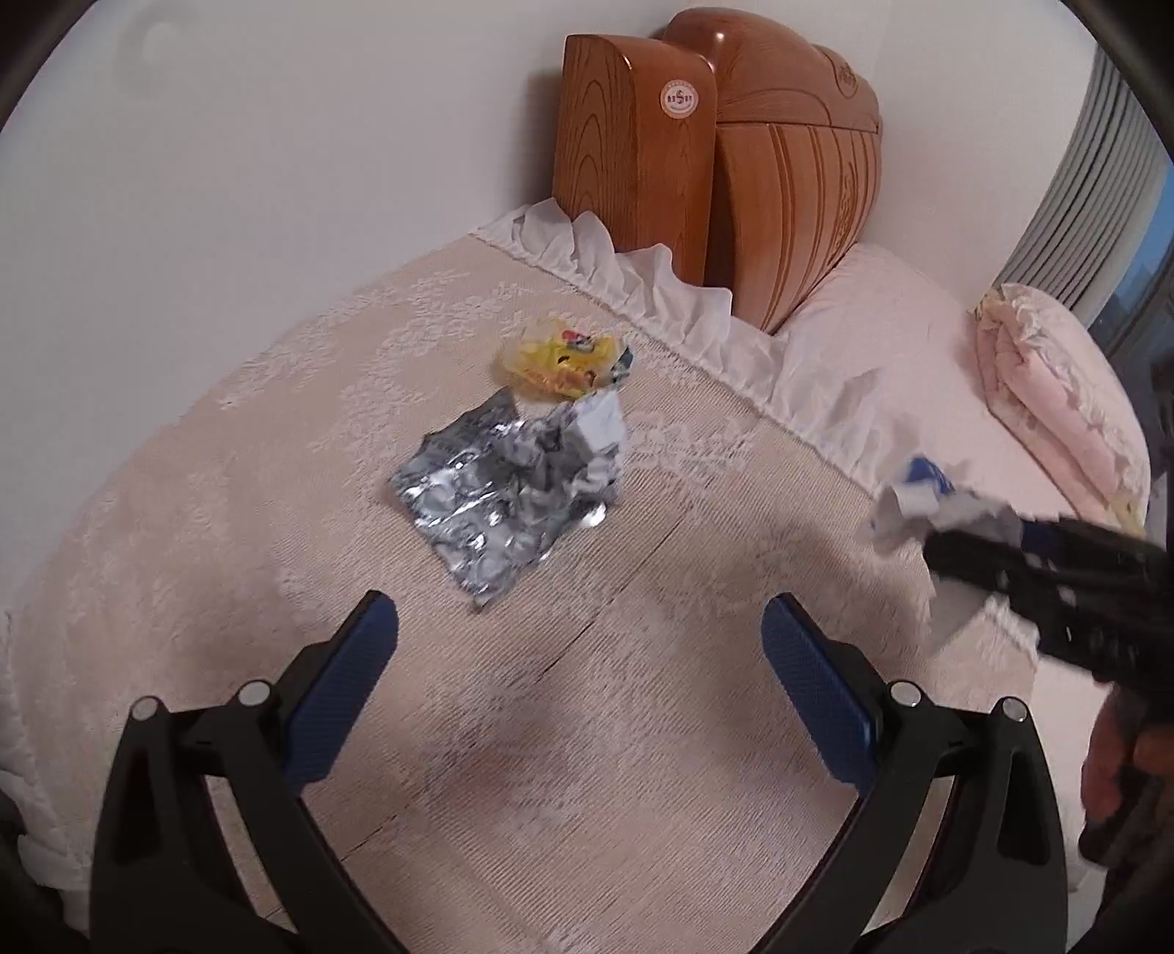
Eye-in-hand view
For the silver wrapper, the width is 0.067 m.
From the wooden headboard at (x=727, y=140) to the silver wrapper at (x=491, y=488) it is 0.413 m.
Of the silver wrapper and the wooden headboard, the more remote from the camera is the wooden headboard.
